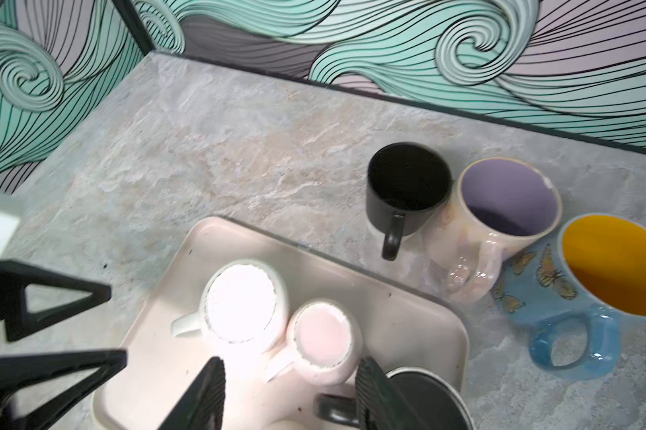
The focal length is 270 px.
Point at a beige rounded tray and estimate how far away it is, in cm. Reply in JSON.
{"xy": [414, 334], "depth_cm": 31.3}
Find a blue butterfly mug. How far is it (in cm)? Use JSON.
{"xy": [592, 251], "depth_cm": 26.6}
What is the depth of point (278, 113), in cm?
51.2
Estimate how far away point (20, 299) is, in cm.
21.7
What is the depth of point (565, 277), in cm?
22.1
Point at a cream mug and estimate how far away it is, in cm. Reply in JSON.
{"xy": [502, 210], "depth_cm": 31.2}
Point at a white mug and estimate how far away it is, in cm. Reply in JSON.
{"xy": [242, 327], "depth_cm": 25.8}
